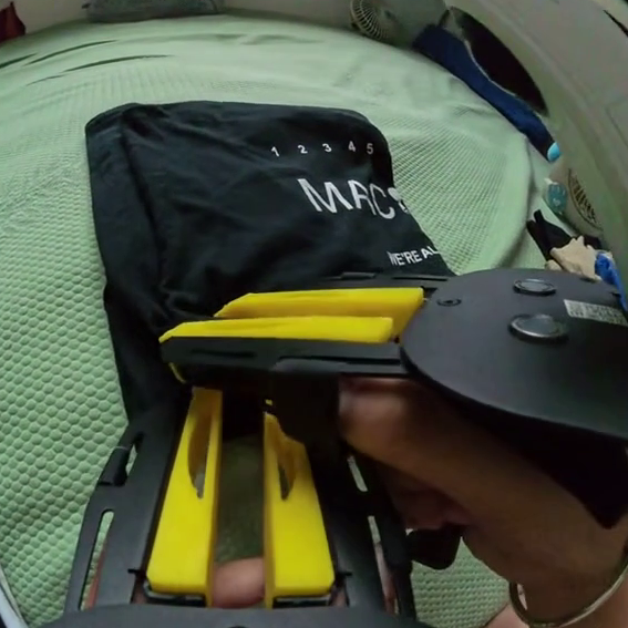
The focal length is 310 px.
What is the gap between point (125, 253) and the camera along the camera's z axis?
213mm

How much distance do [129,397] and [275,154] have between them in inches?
11.37

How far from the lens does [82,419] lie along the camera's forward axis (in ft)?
0.53

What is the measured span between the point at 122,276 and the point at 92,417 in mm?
105

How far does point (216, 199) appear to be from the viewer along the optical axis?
0.887ft

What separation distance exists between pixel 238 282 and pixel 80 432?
15.9 centimetres

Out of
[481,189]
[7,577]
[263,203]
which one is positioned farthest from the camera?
[481,189]

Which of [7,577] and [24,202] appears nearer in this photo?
[7,577]

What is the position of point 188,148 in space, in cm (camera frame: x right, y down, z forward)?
(-11.7, -17.9, 29.4)

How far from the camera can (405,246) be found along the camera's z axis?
348 mm

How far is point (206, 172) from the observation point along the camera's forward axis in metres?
0.28

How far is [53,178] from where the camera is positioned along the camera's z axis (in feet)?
0.84

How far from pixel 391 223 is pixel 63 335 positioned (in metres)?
0.34

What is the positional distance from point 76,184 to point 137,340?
216 millimetres

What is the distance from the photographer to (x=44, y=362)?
0.17m

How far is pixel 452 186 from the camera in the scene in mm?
487

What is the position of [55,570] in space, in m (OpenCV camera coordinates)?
(-0.162, 0.154, 0.101)

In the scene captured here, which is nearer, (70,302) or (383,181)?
(70,302)

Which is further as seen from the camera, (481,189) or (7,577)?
(481,189)

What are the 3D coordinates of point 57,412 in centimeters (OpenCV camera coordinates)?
(-17.3, 5.6, 15.5)

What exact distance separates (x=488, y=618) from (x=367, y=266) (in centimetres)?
38.1

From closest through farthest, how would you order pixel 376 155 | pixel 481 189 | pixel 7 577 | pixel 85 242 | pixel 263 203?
pixel 7 577 → pixel 85 242 → pixel 263 203 → pixel 376 155 → pixel 481 189

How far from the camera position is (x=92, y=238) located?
22.9cm
